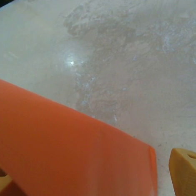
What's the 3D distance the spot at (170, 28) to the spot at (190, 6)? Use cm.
Approx. 4.3 centimeters
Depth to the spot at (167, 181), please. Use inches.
Approx. 7.5 inches
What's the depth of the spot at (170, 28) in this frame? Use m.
Approx. 0.240 meters
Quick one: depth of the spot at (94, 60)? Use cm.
Approx. 29.3 centimeters
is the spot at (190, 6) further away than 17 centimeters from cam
Yep
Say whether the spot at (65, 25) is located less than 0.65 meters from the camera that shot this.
Yep
